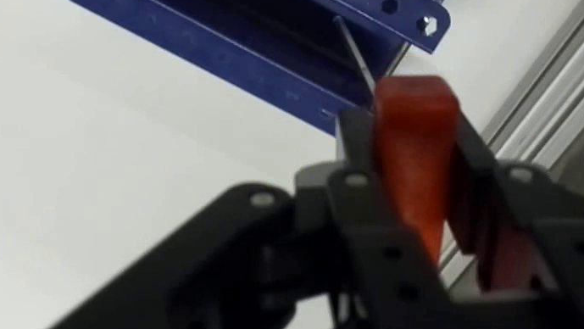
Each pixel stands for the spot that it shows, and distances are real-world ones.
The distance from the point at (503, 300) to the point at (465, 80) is 0.290 meters.
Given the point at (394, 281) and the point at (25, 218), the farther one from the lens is the point at (25, 218).
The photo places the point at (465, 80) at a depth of 0.368 meters.
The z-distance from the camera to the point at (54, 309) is 0.521 meters.
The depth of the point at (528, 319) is 0.093 meters.
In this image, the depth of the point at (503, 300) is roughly 0.097 meters.
